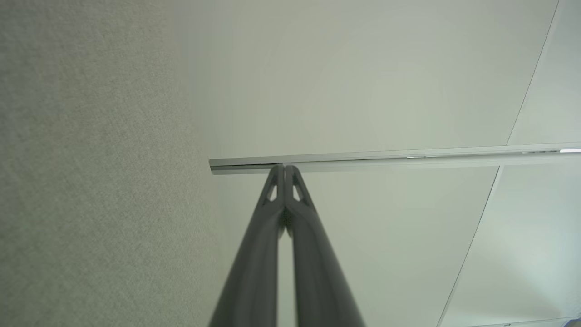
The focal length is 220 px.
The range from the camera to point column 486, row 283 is 90.4 cm.
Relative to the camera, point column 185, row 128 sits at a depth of 33.0 cm.
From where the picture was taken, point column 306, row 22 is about 58.2 cm away.
